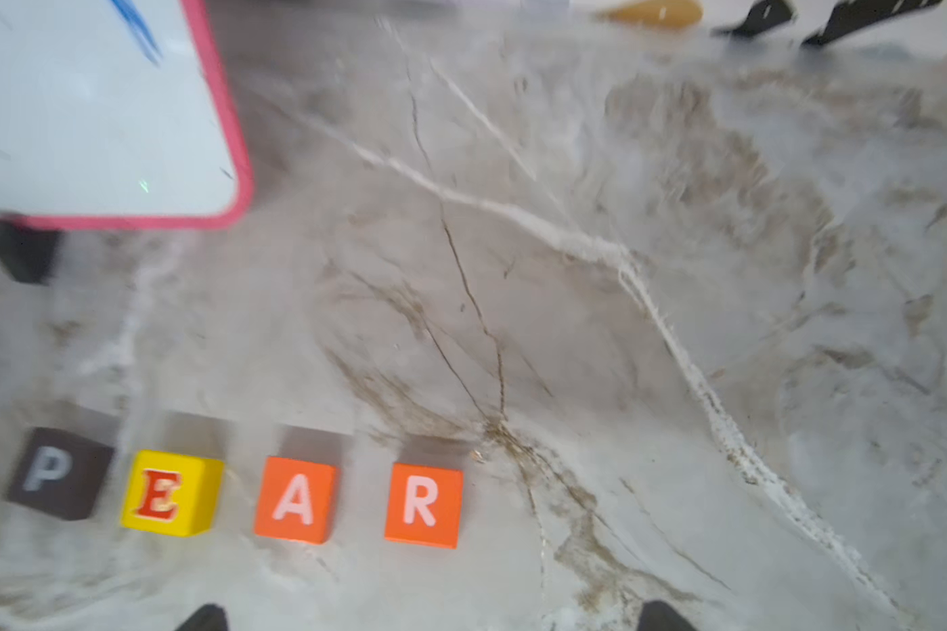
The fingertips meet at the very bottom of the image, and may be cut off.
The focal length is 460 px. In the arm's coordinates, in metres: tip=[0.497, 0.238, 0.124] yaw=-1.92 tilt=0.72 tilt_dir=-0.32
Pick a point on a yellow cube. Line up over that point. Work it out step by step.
Yellow cube: at (170, 502)
Spot straight below the gripper: (442, 562)
Error right in the picture: about -0.108 m
Error up in the picture: about 0.022 m
Picture right, in the arm's axes = (cos(yaw), sin(yaw)) = (cos(-1.92), sin(-1.92)) = (-0.342, -0.940)
Picture up, in the arm's axes = (-sin(yaw), cos(yaw)) = (0.940, -0.342)
Move = error right * picture right + error up * picture up = -0.108 * (-0.342, -0.940) + 0.022 * (0.940, -0.342) = (0.058, 0.094) m
Target = tip + move = (0.497, 0.238) + (0.058, 0.094) = (0.555, 0.332) m
Distance to move = sqrt(0.058^2 + 0.094^2) = 0.110 m
Lined up before the move (within 0.02 m)? 0.110 >= 0.02, so no
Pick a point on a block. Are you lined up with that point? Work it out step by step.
Block: at (62, 465)
Spot straight below the gripper: (442, 562)
Error right in the picture: about -0.158 m
Error up in the picture: about 0.035 m
Picture right, in the arm's axes = (cos(yaw), sin(yaw)) = (cos(-1.92), sin(-1.92)) = (-0.342, -0.940)
Picture up, in the arm's axes = (-sin(yaw), cos(yaw)) = (0.940, -0.342)
Move = error right * picture right + error up * picture up = -0.158 * (-0.342, -0.940) + 0.035 * (0.940, -0.342) = (0.087, 0.137) m
Target = tip + move = (0.497, 0.238) + (0.087, 0.137) = (0.584, 0.375) m
Distance to move = sqrt(0.087^2 + 0.137^2) = 0.162 m
Lined up (within 0.02 m)? 0.162 >= 0.02, so no
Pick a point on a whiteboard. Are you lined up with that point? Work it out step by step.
Whiteboard: at (26, 90)
Spot straight below the gripper: (442, 562)
Error right in the picture: about -0.151 m
Error up in the picture: about 0.157 m
Picture right, in the arm's axes = (cos(yaw), sin(yaw)) = (cos(-1.92), sin(-1.92)) = (-0.342, -0.940)
Picture up, in the arm's axes = (-sin(yaw), cos(yaw)) = (0.940, -0.342)
Move = error right * picture right + error up * picture up = -0.151 * (-0.342, -0.940) + 0.157 * (0.940, -0.342) = (0.199, 0.088) m
Target = tip + move = (0.497, 0.238) + (0.199, 0.088) = (0.696, 0.326) m
Distance to move = sqrt(0.199^2 + 0.088^2) = 0.218 m
Lined up (within 0.02 m)? 0.218 >= 0.02, so no
